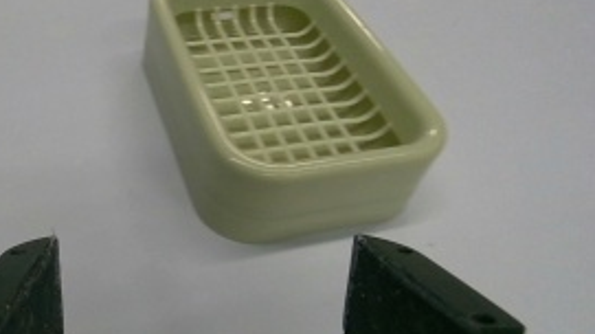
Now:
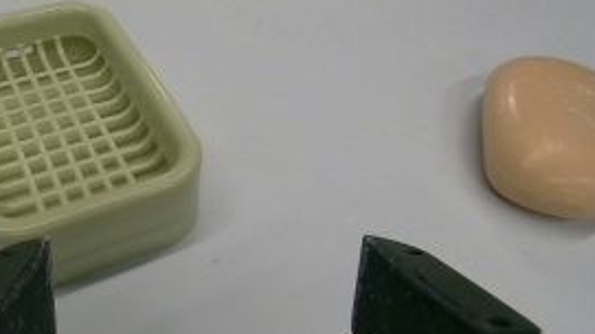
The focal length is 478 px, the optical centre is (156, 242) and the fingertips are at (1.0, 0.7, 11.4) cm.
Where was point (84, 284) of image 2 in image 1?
[291, 246]
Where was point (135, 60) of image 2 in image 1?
[361, 33]
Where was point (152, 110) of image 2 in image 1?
[381, 84]
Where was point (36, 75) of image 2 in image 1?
[248, 38]
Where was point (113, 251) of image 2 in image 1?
[330, 216]
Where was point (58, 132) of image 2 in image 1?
[277, 94]
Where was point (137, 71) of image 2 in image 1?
[364, 44]
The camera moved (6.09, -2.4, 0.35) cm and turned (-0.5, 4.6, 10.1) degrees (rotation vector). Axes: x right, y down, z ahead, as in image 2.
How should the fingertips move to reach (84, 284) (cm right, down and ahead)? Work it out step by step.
Match in image 1: (291, 246)
Lens distortion: small
With the camera's turn undone = (291, 246) rotated by (0.5, -4.6, -10.1) degrees = (249, 222)
Parallax in x = 249 - 84 = 165 px
Pixels from centre = 249 - 156 = 93 px
Depth = (focal length × move right - pixels from centre × move ahead) / parallax = (478 × 6.09 - 93 × 0.35) / 165 = (2911.02 - 32.55) / 165 = 2878.47 / 165 = 17.4 cm
Right of the camera = (x - centre x) × depth / focal length = (84 - 156) × 17.4 / 478 = -2.6 cm
Down from the camera = (y - centre y) × depth / focal length = (284 - 242) × 17.4 / 478 = 1.5 cm
Offset = (right, down, depth) - fingertips = (-2.6, 1.5, 17.4) - (1.0, 0.7, 11.4) = (-3.6, 0.8, 6.0) cm
If I closed now, would that point be between the fingertips? no
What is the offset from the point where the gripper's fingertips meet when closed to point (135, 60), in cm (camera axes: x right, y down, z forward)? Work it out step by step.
Match in image 1: (361, 33)
Lens distortion: small
With the camera's turn undone = (361, 33) rotated by (0.5, -4.6, -10.1) degrees = (279, 5)
Parallax in x = 279 - 135 = 144 px
Pixels from centre = 279 - 156 = 123 px
Depth = (focal length × move right - pixels from centre × move ahead) / parallax = (478 × 6.09 - 123 × 0.35) / 144 = (2911.02 - 43.05) / 144 = 2867.97 / 144 = 19.9 cm
Right of the camera = (x - centre x) × depth / focal length = (135 - 156) × 19.9 / 478 = -0.9 cm
Down from the camera = (y - centre y) × depth / focal length = (60 - 242) × 19.9 / 478 = -7.6 cm
Offset = (right, down, depth) - fingertips = (-0.9, -7.6, 19.9) - (1.0, 0.7, 11.4) = (-1.9, -8.3, 8.5) cm
If I closed now, would that point be between the fingertips? no
